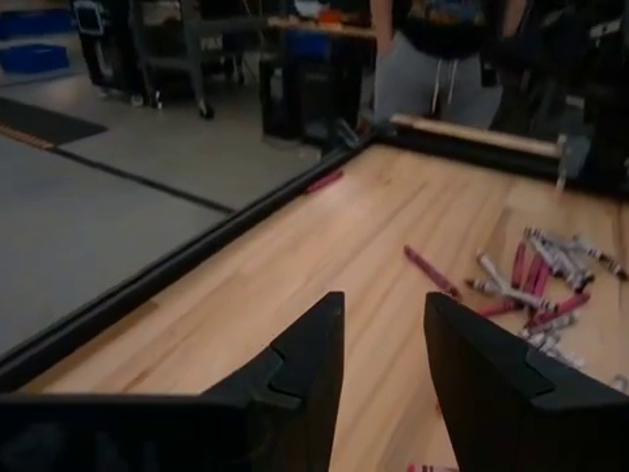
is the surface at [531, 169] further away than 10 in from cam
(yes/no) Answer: yes
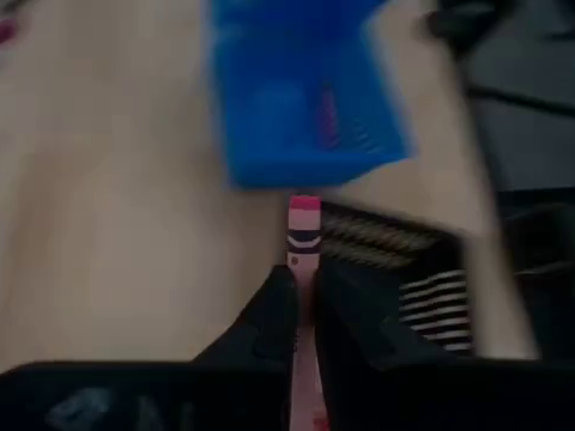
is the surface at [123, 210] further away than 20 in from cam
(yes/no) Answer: no
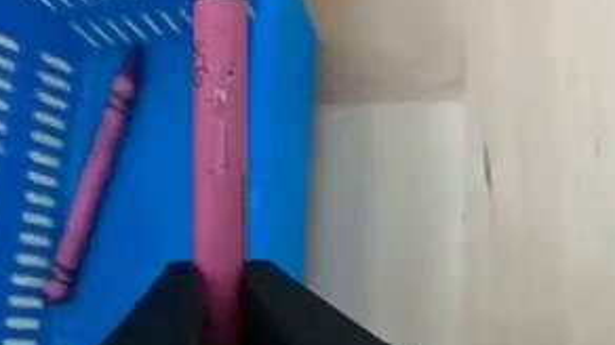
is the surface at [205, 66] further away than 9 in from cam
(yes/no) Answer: no
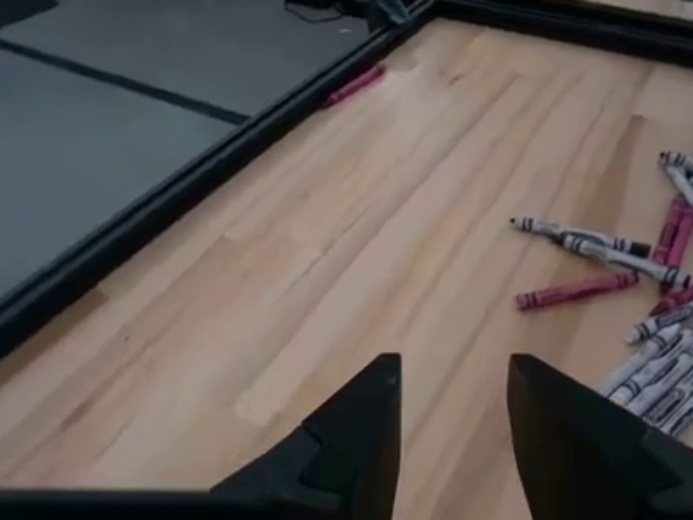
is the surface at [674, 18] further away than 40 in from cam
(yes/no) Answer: no
